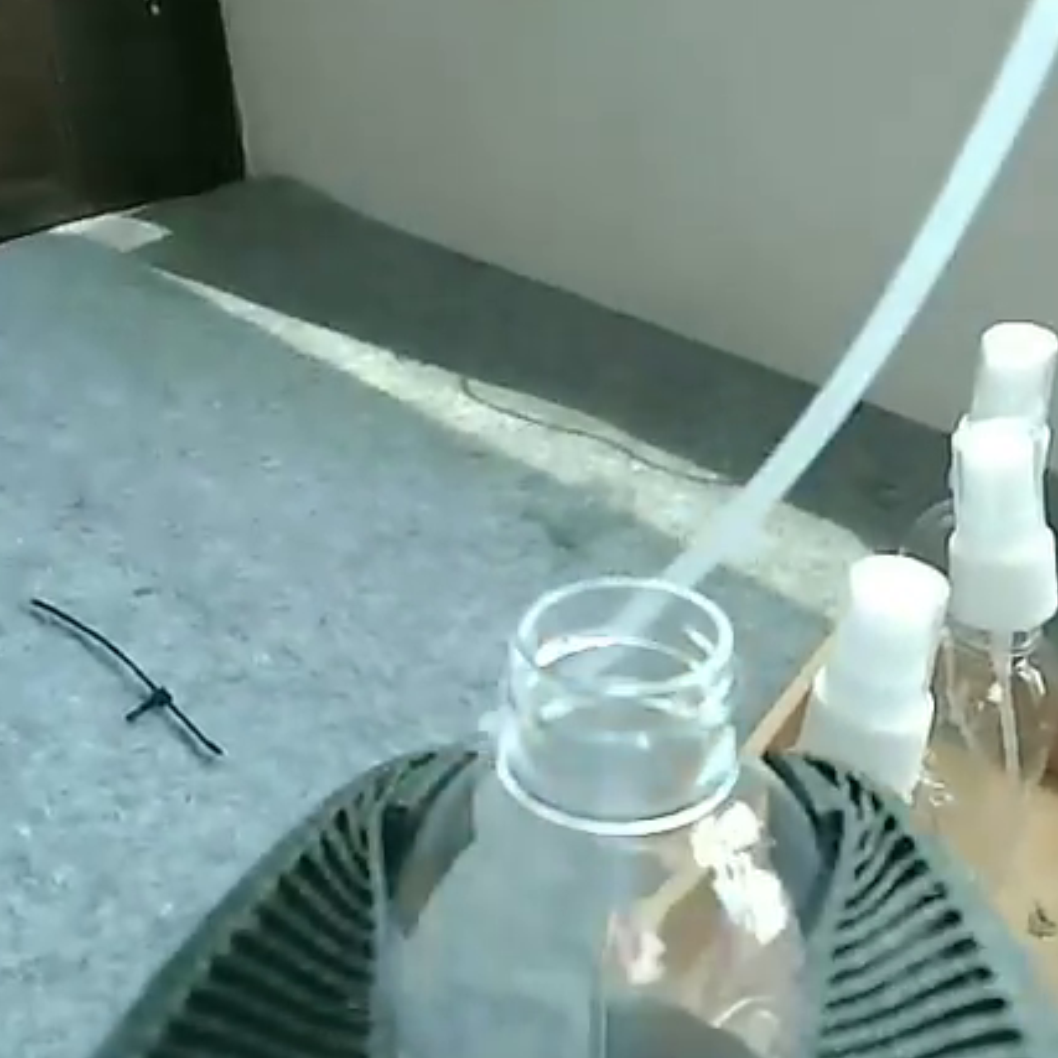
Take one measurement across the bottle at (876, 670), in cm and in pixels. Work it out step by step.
True span ~ 1.8 cm
Edge pixels: (829, 658), (930, 684)
Apparent span = sqrt((930 - 829)**2 + (684 - 658)**2) = 104 px
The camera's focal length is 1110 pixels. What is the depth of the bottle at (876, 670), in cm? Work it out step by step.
Distance = focal length * true span / apparent span = 1110 * 1.8 / 104 = 19.2 cm
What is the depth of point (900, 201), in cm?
48.0
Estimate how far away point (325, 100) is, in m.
0.665
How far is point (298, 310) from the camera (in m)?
0.583
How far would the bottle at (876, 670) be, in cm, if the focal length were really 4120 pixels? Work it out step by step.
Distance = focal length * true span / apparent span = 4120 * 1.8 / 104 = 71.3 cm
